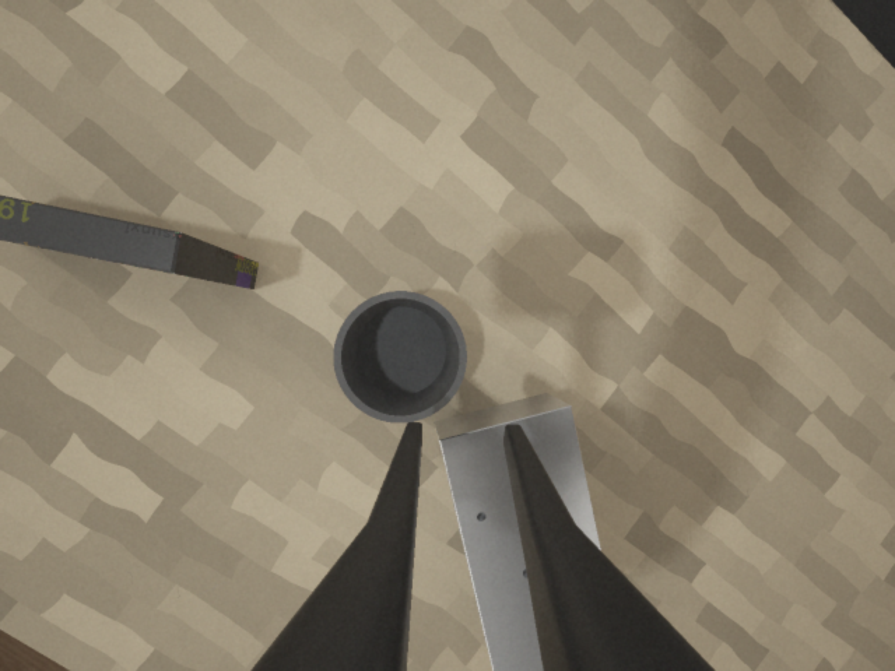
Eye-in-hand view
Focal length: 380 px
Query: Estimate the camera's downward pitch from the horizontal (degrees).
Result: 83 deg
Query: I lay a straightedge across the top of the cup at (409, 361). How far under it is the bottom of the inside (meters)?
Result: 0.035 m
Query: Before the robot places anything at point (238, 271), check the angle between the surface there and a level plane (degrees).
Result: 90 deg
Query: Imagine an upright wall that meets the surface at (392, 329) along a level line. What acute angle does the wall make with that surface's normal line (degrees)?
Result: 0 deg
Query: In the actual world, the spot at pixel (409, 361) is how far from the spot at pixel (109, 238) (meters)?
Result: 0.126 m
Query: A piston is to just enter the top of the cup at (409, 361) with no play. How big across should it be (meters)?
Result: 0.051 m
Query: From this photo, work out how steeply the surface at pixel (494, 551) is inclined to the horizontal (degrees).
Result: 0 deg
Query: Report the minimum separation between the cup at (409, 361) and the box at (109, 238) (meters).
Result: 0.054 m
